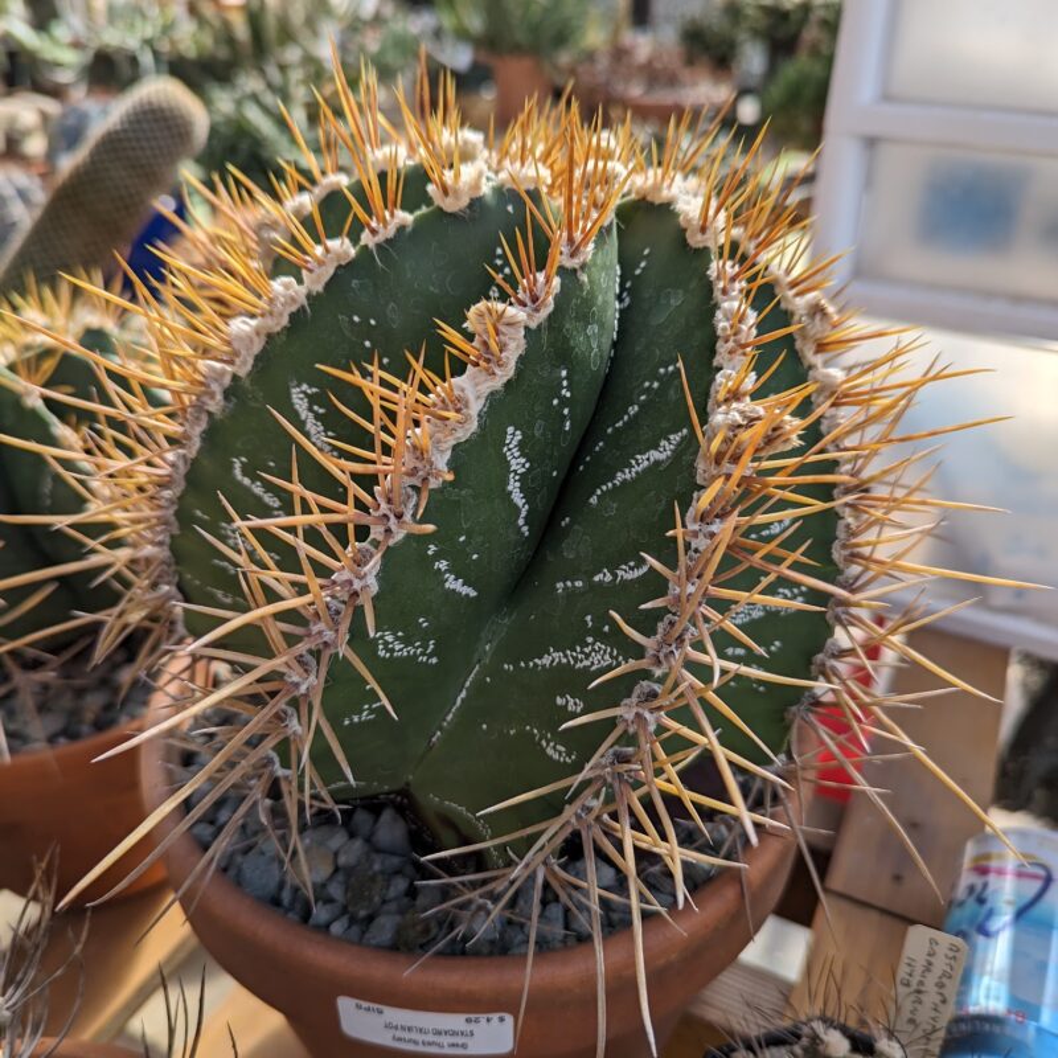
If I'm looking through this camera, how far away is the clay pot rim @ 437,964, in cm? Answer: Close to 37.4cm.
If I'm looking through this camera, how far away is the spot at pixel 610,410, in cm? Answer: Close to 36.8cm.
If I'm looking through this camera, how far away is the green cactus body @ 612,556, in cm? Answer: Close to 35.5cm.
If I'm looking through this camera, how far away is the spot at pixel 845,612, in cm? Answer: Close to 38.2cm.
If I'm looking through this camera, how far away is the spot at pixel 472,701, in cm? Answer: Close to 37.7cm.
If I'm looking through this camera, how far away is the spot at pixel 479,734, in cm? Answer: Close to 37.8cm.
